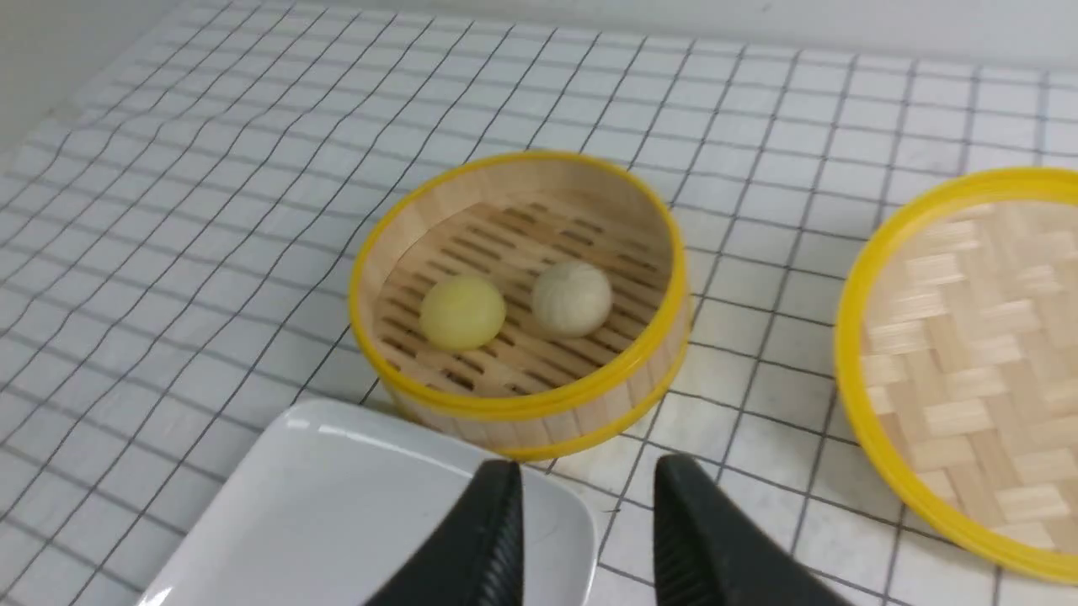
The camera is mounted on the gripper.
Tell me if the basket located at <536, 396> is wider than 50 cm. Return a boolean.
False
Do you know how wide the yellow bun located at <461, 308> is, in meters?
0.055 m.
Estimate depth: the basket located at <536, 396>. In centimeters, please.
42.7 cm.
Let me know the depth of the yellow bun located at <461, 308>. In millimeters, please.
491 mm.
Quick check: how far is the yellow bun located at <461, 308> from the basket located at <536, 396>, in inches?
3.8 in.
